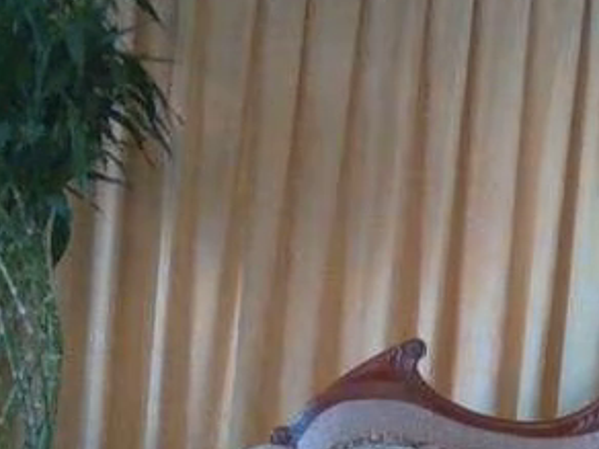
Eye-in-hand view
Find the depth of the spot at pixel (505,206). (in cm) 254.3 centimetres
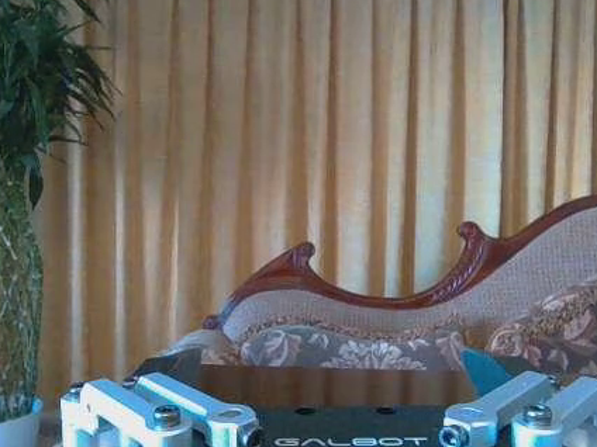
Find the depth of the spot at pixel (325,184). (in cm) 242.2 centimetres
